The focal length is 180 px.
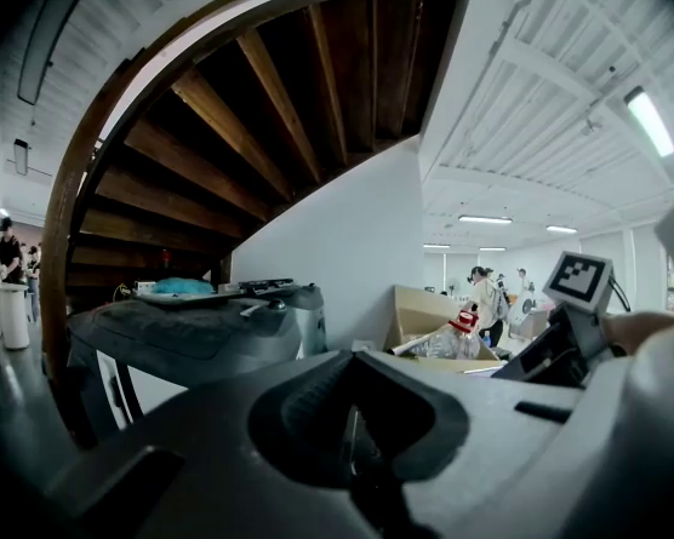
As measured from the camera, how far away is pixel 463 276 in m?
4.913

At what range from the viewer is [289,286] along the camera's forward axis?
1.079m

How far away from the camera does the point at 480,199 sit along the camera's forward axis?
2555mm

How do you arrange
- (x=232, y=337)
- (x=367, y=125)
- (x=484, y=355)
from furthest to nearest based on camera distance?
(x=367, y=125) > (x=484, y=355) > (x=232, y=337)

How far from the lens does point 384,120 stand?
1.144m

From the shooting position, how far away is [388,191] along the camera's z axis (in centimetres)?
144.3

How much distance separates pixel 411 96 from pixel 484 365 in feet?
5.901

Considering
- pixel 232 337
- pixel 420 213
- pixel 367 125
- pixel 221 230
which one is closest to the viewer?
pixel 232 337

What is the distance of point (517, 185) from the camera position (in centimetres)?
177.3

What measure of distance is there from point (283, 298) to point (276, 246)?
2.442ft

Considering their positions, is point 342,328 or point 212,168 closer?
point 212,168

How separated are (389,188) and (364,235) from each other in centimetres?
47.9

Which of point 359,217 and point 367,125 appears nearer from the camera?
point 367,125

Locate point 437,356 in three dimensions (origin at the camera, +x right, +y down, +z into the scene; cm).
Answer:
(50.2, 45.4, 80.8)

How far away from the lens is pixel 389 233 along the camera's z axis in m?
1.451

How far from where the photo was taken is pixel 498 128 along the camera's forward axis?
1089mm

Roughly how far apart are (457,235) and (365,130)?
14.235ft

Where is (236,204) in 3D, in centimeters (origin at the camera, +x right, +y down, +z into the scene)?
(-67.3, -42.9, 111.2)

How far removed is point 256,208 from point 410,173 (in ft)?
4.400

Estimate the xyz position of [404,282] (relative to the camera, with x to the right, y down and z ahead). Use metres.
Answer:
(0.552, 0.114, 1.441)

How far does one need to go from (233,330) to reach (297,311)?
0.628 meters

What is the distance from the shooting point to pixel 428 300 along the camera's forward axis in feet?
4.312

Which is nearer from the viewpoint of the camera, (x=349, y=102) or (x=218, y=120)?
(x=218, y=120)
